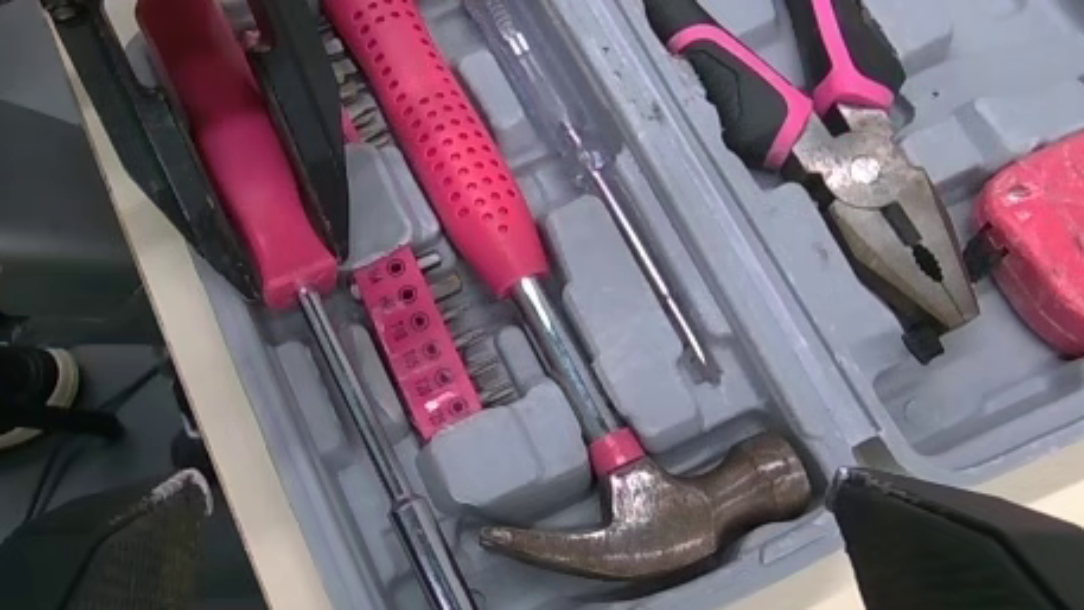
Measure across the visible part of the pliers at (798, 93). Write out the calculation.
Real span ≈ 5.0 cm
Opposite edges: (724, 141), (884, 39)
Span in pixels = √((884 − 724)² + (141 − 39)²) = 190 px
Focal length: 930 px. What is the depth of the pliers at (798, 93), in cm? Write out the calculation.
Distance from the camera = focal length × real span ÷ span in pixels = 930 × 5.0 ÷ 190 = 24.5 cm
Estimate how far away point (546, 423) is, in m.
0.220
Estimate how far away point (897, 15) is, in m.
0.242
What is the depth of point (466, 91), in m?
0.251
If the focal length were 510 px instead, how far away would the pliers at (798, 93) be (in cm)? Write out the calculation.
Distance from the camera = focal length × real span ÷ span in pixels = 510 × 5.0 ÷ 190 = 13.4 cm
